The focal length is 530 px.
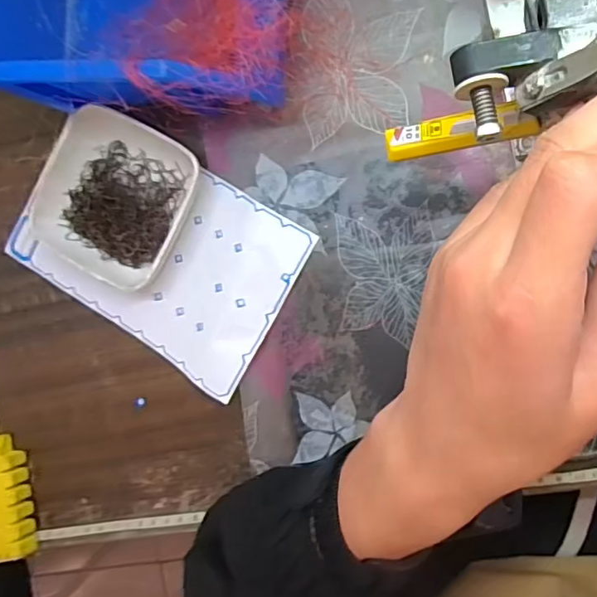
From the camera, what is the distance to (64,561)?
1.334 meters

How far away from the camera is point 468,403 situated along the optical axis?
161 millimetres

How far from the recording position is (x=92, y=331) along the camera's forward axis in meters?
0.403

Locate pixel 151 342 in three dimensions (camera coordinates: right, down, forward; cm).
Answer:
(-8.7, 2.7, 38.5)

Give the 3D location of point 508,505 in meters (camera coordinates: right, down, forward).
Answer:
(0.106, 0.102, 0.252)

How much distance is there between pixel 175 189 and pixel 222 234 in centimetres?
4.6

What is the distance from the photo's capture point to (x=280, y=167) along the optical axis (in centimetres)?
34.2

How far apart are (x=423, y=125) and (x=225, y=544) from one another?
23.0cm

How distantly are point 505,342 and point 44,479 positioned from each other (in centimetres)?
37.9

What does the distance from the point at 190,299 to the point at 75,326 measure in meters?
0.088

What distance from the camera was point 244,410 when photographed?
1.160 feet

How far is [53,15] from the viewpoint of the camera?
386 millimetres

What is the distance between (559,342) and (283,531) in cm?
18.2

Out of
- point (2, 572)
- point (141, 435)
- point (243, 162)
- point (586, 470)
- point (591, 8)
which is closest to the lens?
point (591, 8)

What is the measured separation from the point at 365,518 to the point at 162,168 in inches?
10.20

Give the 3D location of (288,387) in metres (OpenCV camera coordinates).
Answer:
(0.000, 0.054, 0.348)

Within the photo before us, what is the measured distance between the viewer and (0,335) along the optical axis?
437 mm

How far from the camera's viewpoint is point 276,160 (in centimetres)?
34.2

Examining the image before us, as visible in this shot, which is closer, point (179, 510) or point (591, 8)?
point (591, 8)

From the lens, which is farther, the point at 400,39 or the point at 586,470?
the point at 400,39

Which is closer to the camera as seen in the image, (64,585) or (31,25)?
(31,25)

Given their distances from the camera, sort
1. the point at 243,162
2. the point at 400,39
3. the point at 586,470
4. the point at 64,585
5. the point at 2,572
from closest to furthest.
the point at 586,470 < the point at 400,39 < the point at 243,162 < the point at 2,572 < the point at 64,585

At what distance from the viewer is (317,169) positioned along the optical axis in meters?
0.332
